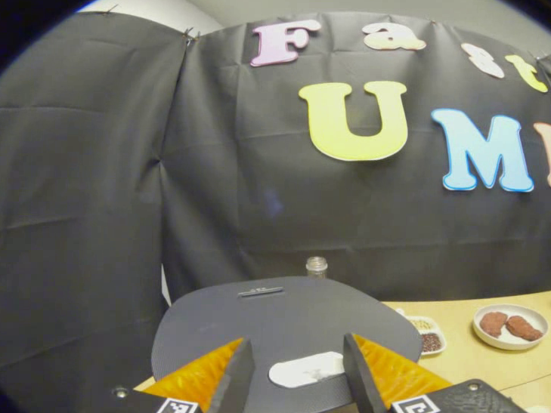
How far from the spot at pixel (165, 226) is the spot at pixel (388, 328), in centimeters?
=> 81.5
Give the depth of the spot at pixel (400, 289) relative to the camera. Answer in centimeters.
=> 61.8
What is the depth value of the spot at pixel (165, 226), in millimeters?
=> 810
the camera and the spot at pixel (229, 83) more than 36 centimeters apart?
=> yes
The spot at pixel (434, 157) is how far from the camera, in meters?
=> 0.602
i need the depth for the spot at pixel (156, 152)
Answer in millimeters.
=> 825
